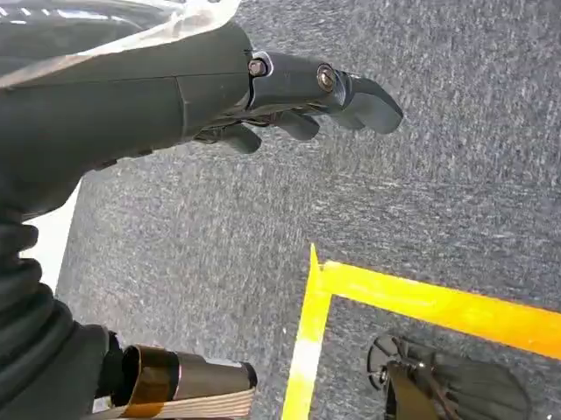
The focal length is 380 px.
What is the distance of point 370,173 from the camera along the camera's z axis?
72.0cm

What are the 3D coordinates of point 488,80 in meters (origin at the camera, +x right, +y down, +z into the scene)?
(0.348, -0.217, 0.603)

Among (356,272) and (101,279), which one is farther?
(101,279)

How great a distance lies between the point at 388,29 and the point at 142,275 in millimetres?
980

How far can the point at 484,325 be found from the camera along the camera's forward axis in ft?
1.811

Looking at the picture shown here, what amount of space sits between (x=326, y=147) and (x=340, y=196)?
0.116m

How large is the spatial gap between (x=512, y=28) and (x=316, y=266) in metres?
0.547

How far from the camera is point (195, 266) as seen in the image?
1.036 m

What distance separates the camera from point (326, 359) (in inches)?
28.46

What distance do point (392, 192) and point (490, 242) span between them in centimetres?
18.9

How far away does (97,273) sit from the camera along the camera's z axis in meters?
1.400

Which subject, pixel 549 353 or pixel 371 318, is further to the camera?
pixel 371 318

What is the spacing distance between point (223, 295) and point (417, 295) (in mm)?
498

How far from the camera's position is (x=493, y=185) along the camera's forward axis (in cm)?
57.3

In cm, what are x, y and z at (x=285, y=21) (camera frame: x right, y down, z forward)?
(1.3, -47.1, 93.5)

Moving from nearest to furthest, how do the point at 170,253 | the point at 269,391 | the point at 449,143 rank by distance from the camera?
the point at 449,143 < the point at 269,391 < the point at 170,253

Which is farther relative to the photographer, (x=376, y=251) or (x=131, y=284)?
(x=131, y=284)

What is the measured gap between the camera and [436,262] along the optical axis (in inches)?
24.14

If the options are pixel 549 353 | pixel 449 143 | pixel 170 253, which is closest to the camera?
pixel 549 353

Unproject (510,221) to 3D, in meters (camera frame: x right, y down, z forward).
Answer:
(0.353, 0.018, 0.551)

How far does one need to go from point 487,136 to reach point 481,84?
9.4 cm

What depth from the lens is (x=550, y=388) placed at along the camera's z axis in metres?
0.489

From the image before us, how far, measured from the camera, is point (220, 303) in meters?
0.947
